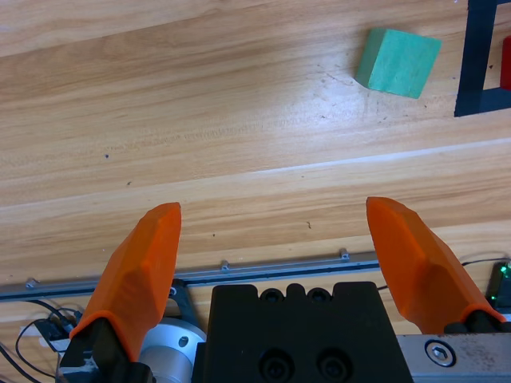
What's the grasp width for the teal-green cube?
Options: 98 millimeters | 51 millimeters | 26 millimeters
51 millimeters
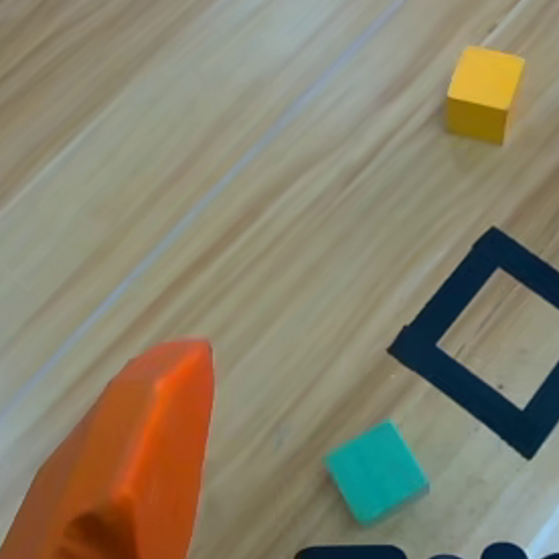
What's the grasp width for the yellow cube at (487, 77)?
Options: 39 millimeters | 77 millimeters | 300 millimeters | 152 millimeters
39 millimeters
